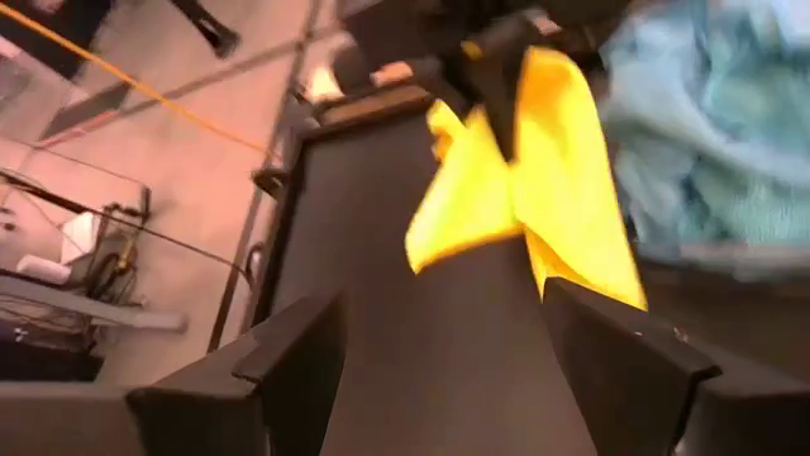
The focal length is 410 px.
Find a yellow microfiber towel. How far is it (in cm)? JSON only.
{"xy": [541, 196], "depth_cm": 26.9}
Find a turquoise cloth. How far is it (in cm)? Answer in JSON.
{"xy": [704, 109], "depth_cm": 29.3}
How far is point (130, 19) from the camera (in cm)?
463.2
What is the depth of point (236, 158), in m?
2.397
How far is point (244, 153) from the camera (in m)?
2.382
